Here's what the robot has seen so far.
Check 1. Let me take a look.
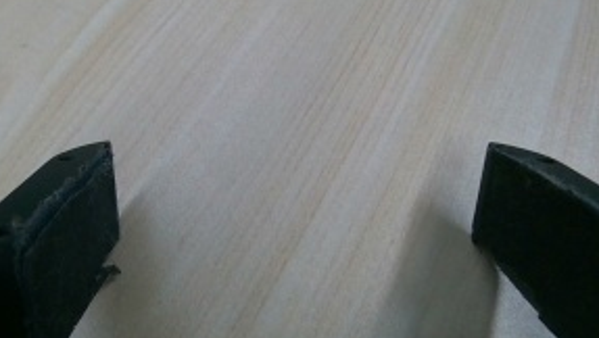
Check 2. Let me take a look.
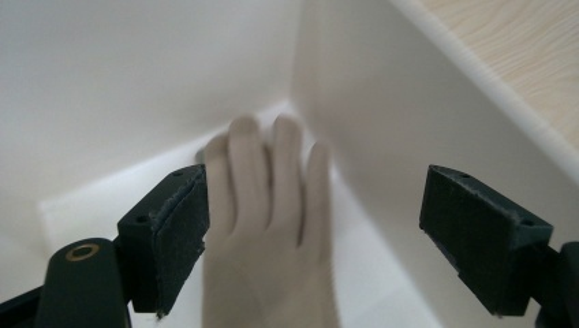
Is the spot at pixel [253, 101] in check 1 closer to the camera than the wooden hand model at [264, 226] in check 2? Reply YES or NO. YES.
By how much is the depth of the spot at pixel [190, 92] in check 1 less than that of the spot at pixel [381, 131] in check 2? 0.075 metres.
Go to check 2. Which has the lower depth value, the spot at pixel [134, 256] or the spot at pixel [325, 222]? The spot at pixel [134, 256].
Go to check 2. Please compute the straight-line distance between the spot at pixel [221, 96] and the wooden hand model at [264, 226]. 0.104 metres.
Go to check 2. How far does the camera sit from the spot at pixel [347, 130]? 0.219 metres.
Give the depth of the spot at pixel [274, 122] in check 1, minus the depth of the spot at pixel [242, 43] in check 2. -0.086 metres.
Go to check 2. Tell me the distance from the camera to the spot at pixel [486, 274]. 0.072 metres.
